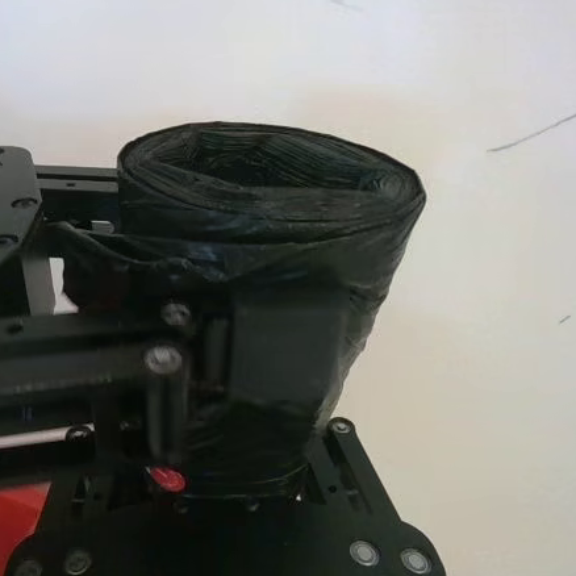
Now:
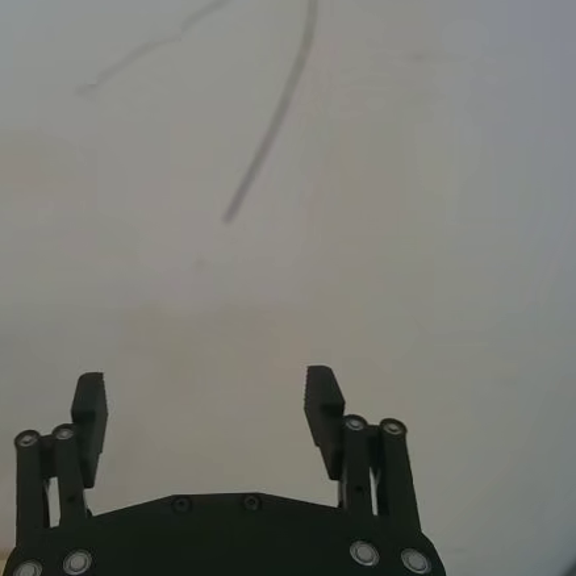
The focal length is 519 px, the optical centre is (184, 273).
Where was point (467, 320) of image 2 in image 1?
out of view
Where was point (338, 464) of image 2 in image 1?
on the gripper
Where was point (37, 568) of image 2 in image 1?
on the gripper
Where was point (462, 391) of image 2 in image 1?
out of view
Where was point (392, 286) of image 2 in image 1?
out of view
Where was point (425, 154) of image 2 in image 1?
out of view
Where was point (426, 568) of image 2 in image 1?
on the gripper
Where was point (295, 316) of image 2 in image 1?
out of view
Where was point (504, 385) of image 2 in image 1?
out of view
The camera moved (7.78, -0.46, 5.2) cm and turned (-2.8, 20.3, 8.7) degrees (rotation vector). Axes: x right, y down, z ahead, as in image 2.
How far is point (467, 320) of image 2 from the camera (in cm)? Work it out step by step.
In image 1: out of view, so can't triangulate
Depth by eye ≈ 24.9 cm
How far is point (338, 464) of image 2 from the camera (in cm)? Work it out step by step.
In image 1: it moves with the camera, so can't triangulate
Depth by eye ≈ 14.4 cm
